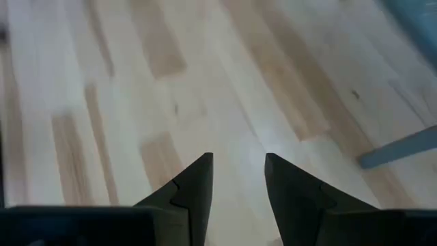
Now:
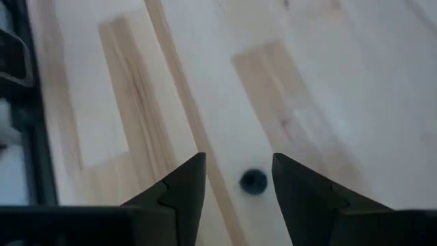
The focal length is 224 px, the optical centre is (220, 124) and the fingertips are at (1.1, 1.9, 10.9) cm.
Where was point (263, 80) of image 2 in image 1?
[156, 161]
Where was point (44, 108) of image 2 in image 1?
[4, 178]
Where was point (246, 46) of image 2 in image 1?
[147, 135]
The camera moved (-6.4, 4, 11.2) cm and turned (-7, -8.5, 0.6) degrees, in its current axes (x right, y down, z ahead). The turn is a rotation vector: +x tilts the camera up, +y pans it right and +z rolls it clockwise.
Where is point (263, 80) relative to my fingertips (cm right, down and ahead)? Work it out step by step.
In image 1: (156, 161)
Lens distortion: small
Corrected for the turn = (156, 161) rotated by (7, 8.5, -0.6) degrees = (192, 133)
Disparity in x = 192 - 263 = -71 px
Pixels from centre = 192 - 220 = -28 px
Depth = (focal length * move right - pixels from centre * move ahead) / disparity = (224 * (-6.4) - (-28) * 11.2) / (-71) = (-1433.6 - (-313.6)) / (-71) = -1120 / (-71) = 15.8 cm
Right of the camera = (x - centre x) * depth / focal length = (263 - 220) * 15.8 / 224 = 3.0 cm
Down from the camera = (y - centre y) * depth / focal length = (80 - 124) * 15.8 / 224 = -3.1 cm
Offset = (right, down, depth) - fingertips = (3.0, -3.1, 15.8) - (1.1, 1.9, 10.9) = (1.9, -5.0, 4.9) cm
Would the fingertips close on that exact spot? no
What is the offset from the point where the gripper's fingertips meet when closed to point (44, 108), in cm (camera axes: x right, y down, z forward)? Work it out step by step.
In image 1: (4, 178)
Lens distortion: small
Corrected for the turn = (4, 178) rotated by (7, 8.5, -0.6) degrees = (64, 147)
Disparity in y = 147 - 108 = 39 px
Pixels from centre = 147 - 124 = 23 px
Depth = (focal length * move down - pixels from centre * move ahead) / disparity = (224 * 4 - 23 * 11.2) / 39 = (896 - 257.6) / 39 = 638.4 / 39 = 16.4 cm
Right of the camera = (x - centre x) * depth / focal length = (44 - 220) * 16.4 / 224 = -12.9 cm
Down from the camera = (y - centre y) * depth / focal length = (108 - 124) * 16.4 / 224 = -1.2 cm
Offset = (right, down, depth) - fingertips = (-12.9, -1.2, 16.4) - (1.1, 1.9, 10.9) = (-14.0, -3.1, 5.5) cm
Would the fingertips close on that exact spot? no
